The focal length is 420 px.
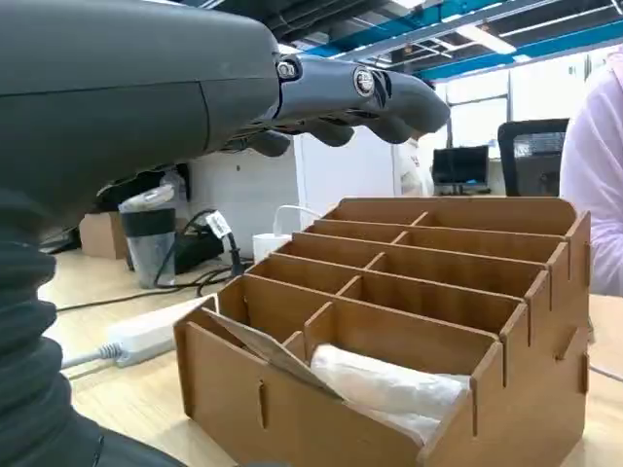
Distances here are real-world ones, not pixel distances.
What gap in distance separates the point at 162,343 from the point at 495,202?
307 mm

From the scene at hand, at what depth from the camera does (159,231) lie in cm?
61.4

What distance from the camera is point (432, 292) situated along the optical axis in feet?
0.649

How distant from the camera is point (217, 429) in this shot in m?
0.245

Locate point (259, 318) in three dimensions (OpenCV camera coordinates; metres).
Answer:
(-0.035, 0.058, 0.289)

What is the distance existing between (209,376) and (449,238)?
160 mm

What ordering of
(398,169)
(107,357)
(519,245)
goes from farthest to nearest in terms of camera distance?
(398,169), (107,357), (519,245)

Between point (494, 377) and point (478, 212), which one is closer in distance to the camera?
point (494, 377)

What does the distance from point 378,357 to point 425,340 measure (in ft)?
0.110

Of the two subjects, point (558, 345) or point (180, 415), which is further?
point (180, 415)

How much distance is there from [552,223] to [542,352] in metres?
0.084

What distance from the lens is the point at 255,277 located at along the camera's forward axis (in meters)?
0.287

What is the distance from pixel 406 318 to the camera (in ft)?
0.604

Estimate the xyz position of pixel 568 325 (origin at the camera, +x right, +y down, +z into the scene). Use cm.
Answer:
(11.8, 4.2, 18.3)

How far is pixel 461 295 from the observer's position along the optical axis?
18.6cm

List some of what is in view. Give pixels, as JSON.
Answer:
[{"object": "box", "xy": [516, 410]}]

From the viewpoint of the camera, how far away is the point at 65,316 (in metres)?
0.511

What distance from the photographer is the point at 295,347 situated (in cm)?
21.1
